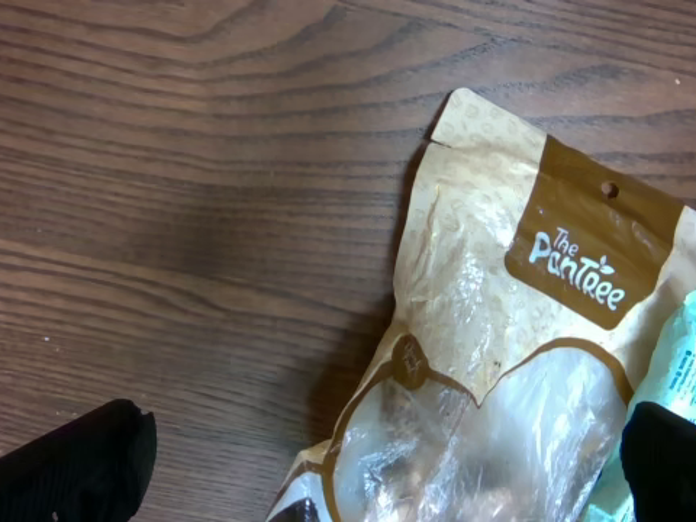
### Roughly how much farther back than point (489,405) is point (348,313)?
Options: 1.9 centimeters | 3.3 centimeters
3.3 centimeters

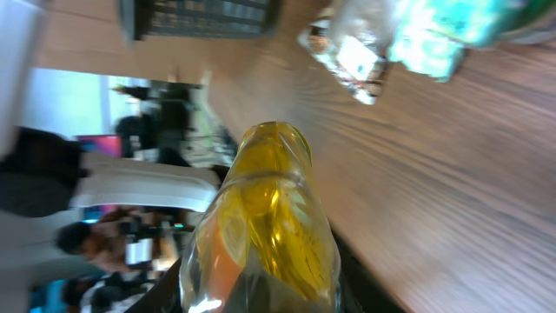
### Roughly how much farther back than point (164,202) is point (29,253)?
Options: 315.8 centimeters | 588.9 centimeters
315.8 centimeters

